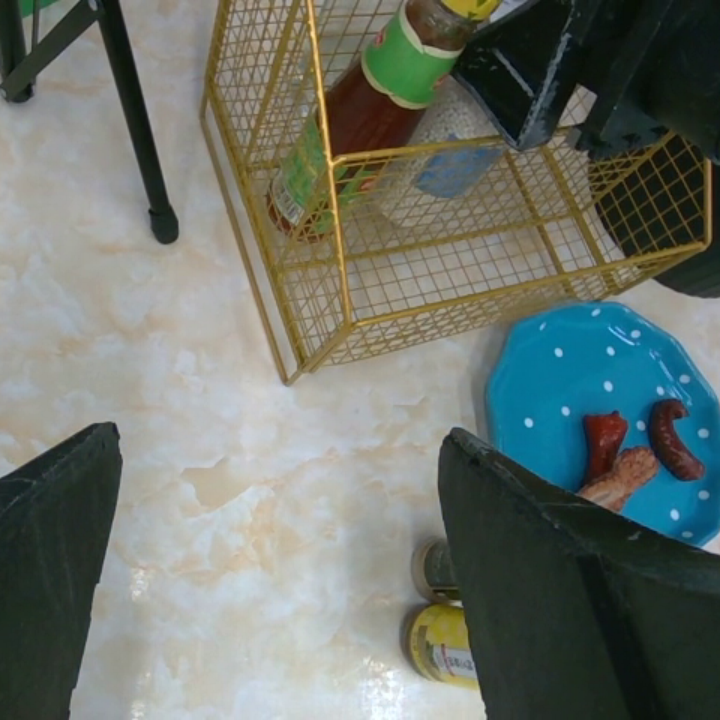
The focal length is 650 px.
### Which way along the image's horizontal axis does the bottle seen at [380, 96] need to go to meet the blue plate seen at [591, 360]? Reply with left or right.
right

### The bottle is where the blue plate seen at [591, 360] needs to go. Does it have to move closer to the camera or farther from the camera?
closer

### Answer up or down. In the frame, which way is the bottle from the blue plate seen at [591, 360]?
up

